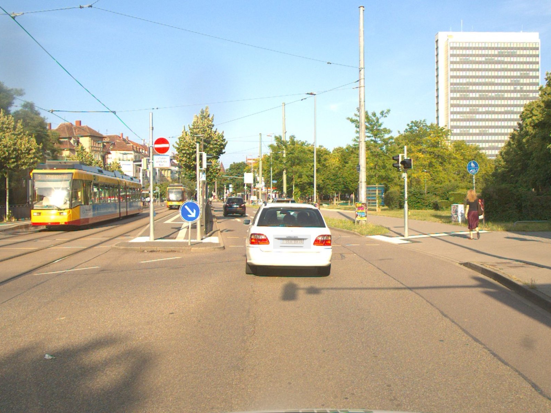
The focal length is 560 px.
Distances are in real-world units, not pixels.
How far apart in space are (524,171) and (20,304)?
2544 inches

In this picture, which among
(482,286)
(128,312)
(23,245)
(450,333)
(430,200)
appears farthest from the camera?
(430,200)

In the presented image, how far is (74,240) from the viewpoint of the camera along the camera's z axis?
21010 mm

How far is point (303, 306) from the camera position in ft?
26.0

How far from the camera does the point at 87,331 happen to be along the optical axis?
6.47 metres

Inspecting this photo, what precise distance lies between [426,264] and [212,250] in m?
6.59

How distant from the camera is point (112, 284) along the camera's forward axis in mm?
10017

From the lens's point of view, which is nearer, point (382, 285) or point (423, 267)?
point (382, 285)

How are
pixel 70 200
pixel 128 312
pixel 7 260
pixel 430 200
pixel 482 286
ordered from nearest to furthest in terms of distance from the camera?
pixel 128 312, pixel 482 286, pixel 7 260, pixel 70 200, pixel 430 200

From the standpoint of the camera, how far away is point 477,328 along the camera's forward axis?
6.61 meters

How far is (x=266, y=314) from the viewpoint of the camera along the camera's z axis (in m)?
7.32

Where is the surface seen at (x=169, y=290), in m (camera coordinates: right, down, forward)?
(-1.74, 1.31, 9.23)

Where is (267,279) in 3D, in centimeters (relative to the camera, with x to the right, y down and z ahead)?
(-15, 133, 1060)

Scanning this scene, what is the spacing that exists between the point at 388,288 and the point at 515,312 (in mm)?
2533

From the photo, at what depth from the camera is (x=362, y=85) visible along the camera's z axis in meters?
29.6

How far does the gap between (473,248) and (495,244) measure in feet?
3.28

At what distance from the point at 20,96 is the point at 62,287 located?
48.0m

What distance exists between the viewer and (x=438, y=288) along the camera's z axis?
9565 mm

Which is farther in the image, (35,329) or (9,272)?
(9,272)

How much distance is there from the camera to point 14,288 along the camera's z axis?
31.7 ft

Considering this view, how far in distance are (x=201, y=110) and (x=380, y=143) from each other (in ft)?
57.0

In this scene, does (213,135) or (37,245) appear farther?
(213,135)

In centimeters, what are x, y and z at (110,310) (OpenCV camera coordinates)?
(-227, 137, 776)
